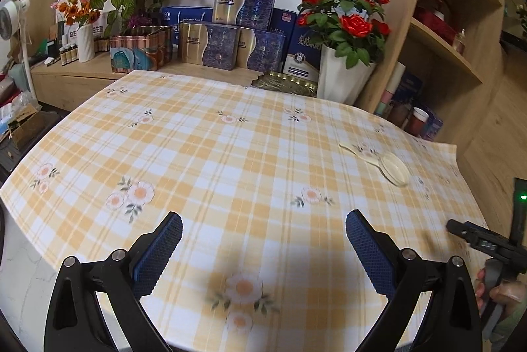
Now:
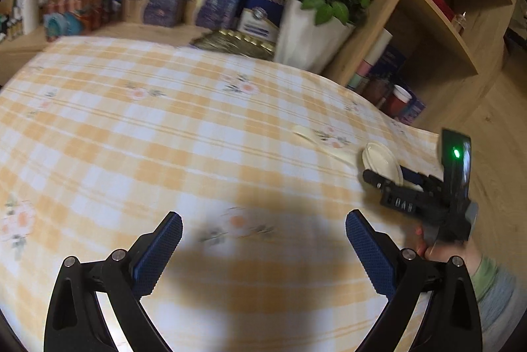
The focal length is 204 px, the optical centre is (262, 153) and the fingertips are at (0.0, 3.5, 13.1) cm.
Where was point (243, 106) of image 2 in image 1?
[303, 129]
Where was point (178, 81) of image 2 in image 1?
[254, 112]
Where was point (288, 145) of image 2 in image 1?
[336, 154]
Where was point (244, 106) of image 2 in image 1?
[304, 129]
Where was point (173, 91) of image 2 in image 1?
[253, 118]
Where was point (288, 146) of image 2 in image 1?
[336, 155]
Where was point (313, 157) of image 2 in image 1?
[354, 161]
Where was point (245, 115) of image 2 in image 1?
[305, 135]
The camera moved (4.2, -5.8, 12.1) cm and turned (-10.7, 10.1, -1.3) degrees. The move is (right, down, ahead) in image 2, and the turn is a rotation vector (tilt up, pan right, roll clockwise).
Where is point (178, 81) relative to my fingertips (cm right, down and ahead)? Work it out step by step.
Same point in image 1: (254, 112)
Lens distortion: too large to triangulate
Depth by eye ≈ 28.2 cm
Right of the camera ≈ -13.0 cm
Down from the camera ≈ -11.0 cm
Offset = (right, down, depth) - fingertips = (-13.0, -11.0, 28.2) - (0.0, 3.5, 13.1) = (-13.0, -14.5, 15.1) cm
Between the fingers? no
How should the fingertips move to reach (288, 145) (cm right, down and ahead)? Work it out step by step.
Same point in image 1: (336, 154)
Lens distortion: small
With the camera's turn undone = (336, 154) rotated by (10.7, -10.1, 1.3) degrees = (298, 117)
Disparity in y = 117 - 145 = -28 px
Pixels from centre = 117 - 153 = -36 px
Depth = (focal length · move down - pixels from centre · move ahead) / disparity = (204 · (-5.8) - (-36) · 12.1) / (-28) = (-1183.2 - (-435.6)) / (-28) = -747.6 / (-28) = 26.7 cm
Right of the camera = (x - centre x) · depth / focal length = (288 - 262) · 26.7 / 204 = 3.4 cm
Down from the camera = (y - centre y) · depth / focal length = (145 - 153) · 26.7 / 204 = -1.0 cm
Offset = (right, down, depth) - fingertips = (3.4, -1.0, 26.7) - (0.0, 3.5, 13.1) = (3.4, -4.5, 13.6) cm
Between the fingers? no
